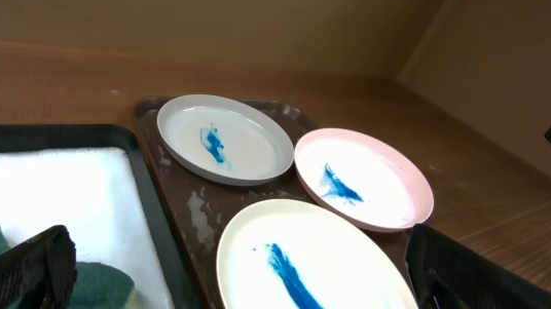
sideways offset of the white plate @ 349,276 from fingertips:
103 mm to the right
camera range to the white plate @ 349,276:
317 mm
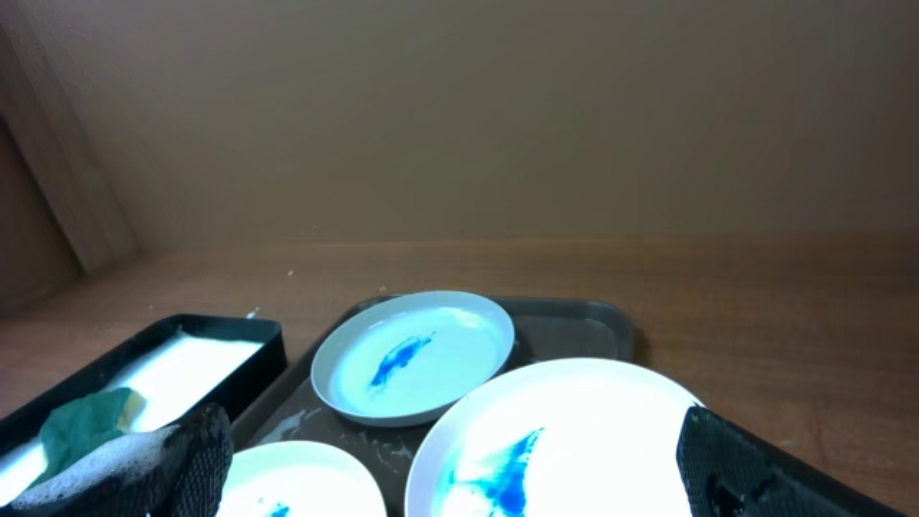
sideways offset of the white plate @ 422,346 from fingertips:
33 mm to the left
camera range to the white plate @ 422,346:
445 mm
